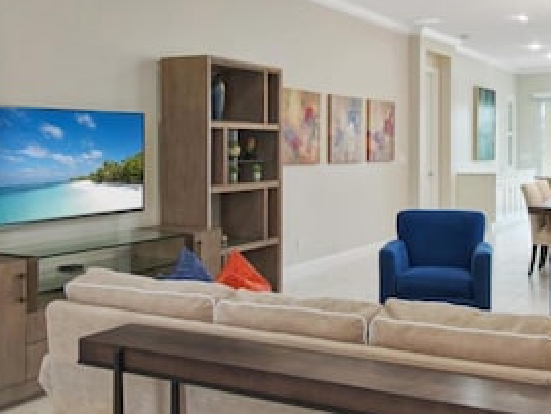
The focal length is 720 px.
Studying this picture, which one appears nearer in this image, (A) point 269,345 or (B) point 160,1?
(A) point 269,345

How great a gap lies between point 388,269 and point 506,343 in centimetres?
289

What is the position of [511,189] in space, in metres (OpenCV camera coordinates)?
(4.10, -0.29, 12.13)

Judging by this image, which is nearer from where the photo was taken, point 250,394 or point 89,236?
point 250,394

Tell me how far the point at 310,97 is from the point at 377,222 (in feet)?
6.57

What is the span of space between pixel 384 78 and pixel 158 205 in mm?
3967

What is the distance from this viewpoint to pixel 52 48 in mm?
4351

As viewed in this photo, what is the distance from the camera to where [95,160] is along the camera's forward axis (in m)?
4.53

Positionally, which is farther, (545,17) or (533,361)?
(545,17)

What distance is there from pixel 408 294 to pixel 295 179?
2.33 meters

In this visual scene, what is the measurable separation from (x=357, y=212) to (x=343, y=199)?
0.36 meters

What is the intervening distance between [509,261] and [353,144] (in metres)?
2.18

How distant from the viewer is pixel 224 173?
5.12 meters

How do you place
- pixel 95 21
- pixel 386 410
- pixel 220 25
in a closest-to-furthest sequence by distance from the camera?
pixel 386 410 < pixel 95 21 < pixel 220 25

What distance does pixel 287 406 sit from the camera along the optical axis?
2.05 meters

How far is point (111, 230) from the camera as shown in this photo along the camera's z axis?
4.85m

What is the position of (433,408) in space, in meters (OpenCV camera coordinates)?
(0.35, 0.44, 1.62)

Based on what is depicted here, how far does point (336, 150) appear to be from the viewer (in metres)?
7.25

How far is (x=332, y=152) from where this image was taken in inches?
283

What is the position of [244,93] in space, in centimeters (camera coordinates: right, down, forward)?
(-23, -87, 546)

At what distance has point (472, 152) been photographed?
10988 millimetres

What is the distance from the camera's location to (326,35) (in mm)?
7030

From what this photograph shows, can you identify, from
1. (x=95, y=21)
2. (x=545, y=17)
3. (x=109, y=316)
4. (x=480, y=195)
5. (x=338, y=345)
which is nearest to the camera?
(x=338, y=345)
